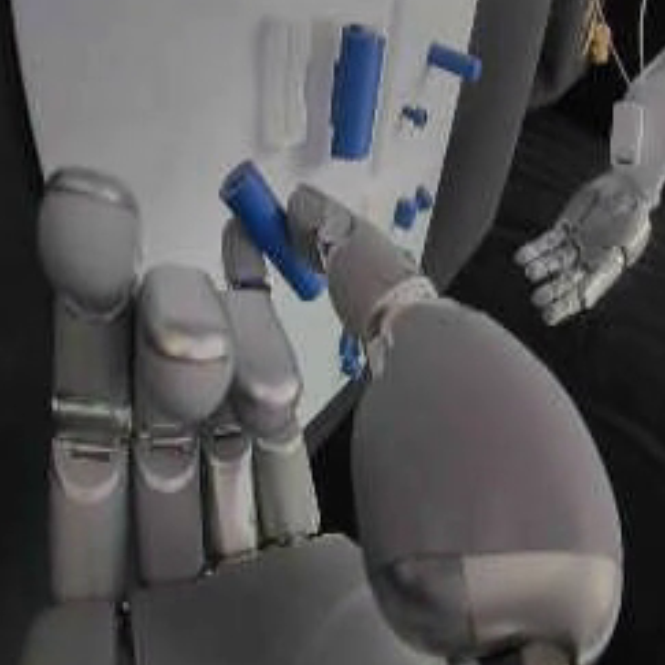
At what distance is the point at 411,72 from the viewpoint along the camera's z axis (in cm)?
27.1

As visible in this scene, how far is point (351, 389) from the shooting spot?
49.5cm

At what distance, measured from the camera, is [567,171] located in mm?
1738

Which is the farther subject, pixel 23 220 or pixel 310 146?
pixel 310 146

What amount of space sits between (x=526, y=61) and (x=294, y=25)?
1.909 feet

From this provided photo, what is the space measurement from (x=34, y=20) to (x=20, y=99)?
0.024 m

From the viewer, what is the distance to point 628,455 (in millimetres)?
819

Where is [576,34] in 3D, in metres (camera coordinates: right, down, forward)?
(0.929, -0.895, 1.025)

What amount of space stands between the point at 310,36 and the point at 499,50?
380mm

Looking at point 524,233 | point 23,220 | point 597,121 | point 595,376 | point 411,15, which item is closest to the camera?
point 23,220

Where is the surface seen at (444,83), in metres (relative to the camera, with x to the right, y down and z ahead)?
(0.113, -0.198, 0.323)

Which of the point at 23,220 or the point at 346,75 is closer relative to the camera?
the point at 23,220

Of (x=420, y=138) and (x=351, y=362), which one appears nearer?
(x=420, y=138)

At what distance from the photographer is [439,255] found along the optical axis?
1.865ft

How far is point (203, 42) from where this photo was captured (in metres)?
0.140

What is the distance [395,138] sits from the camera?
0.295 metres

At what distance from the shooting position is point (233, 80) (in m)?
0.162

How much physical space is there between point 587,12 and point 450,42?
53.48 inches

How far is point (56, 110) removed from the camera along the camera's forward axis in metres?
0.103

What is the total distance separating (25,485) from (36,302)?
0.094 metres

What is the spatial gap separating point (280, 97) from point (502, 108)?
495 mm

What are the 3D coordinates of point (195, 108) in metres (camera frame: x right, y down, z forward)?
(-0.064, -0.085, 0.152)

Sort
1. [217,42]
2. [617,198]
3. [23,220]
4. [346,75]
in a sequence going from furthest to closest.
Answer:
[617,198] → [346,75] → [217,42] → [23,220]
